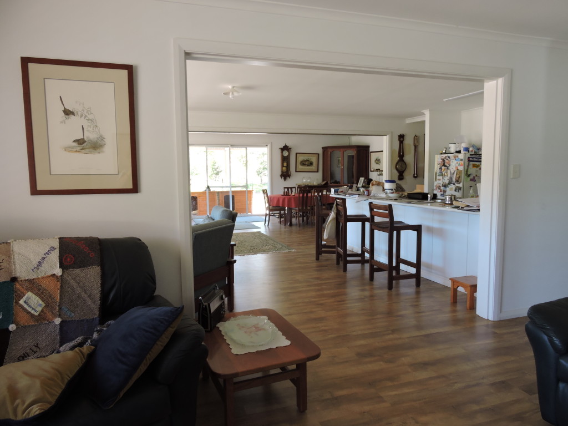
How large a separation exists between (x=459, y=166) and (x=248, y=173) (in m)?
5.85

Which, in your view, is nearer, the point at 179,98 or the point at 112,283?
the point at 112,283

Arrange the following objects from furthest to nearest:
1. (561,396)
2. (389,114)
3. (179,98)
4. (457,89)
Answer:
(389,114) → (457,89) → (179,98) → (561,396)

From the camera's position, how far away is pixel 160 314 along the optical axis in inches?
64.9

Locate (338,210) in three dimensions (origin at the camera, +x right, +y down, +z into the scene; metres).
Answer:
(0.73, -0.03, 5.25)

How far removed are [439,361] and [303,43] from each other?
2340 millimetres

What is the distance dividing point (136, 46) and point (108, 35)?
16 cm

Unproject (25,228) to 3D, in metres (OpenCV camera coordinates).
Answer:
(-1.49, 0.09, 2.26)

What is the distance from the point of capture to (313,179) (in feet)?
36.9

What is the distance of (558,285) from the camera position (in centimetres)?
353

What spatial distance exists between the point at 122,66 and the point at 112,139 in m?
0.43

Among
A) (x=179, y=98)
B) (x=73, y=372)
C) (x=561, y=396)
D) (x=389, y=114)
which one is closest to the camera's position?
(x=73, y=372)

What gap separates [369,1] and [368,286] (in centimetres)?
290

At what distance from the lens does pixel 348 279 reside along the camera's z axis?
468 cm

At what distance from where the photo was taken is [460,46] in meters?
3.04

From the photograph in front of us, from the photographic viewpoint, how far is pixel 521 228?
131 inches

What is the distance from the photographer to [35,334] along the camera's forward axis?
1.80 metres

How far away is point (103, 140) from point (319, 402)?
6.44 ft

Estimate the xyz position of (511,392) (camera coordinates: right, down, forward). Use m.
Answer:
(1.33, 1.05, 2.28)

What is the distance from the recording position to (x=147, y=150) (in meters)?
2.38

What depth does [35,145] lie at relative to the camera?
220cm

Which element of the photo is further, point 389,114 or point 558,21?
point 389,114
